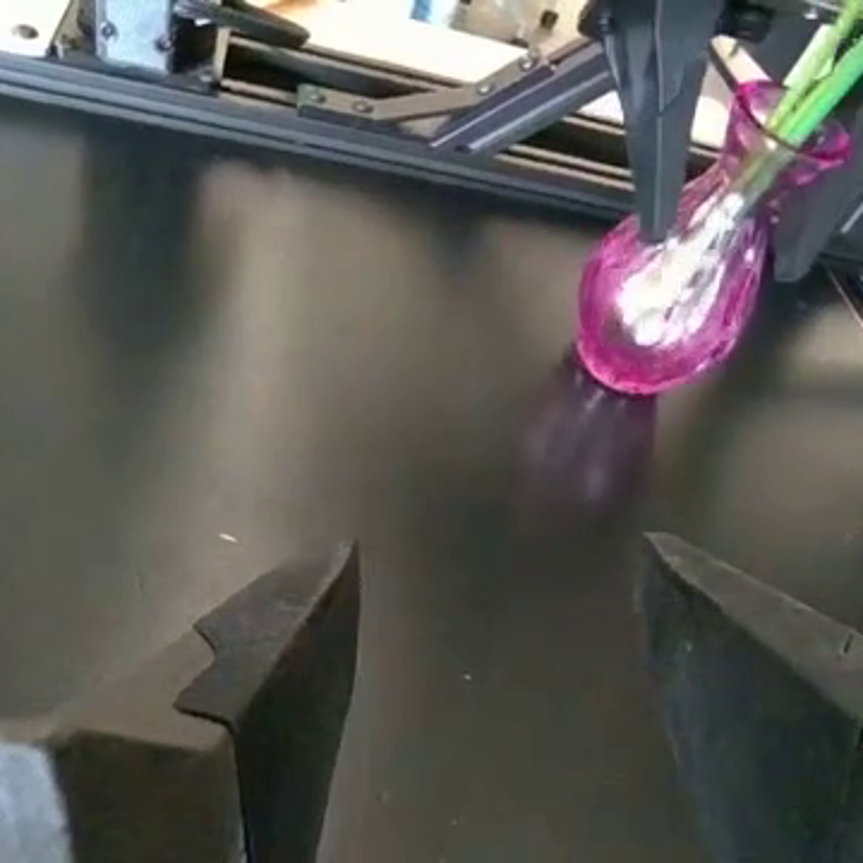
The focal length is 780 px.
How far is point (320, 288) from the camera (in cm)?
29.0
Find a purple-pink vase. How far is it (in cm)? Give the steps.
Location: (667, 296)
Endpoints: (606, 385), (771, 138)
Size in pixels = √((771 - 606)² + (385 - 138)²) = 297 px
True size ≈ 9.7 cm
Distance = focal length × true size / size in pixels = 780 × 9.7 / 297 = 25.5 cm
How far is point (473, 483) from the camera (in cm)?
25.0
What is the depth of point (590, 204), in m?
0.381
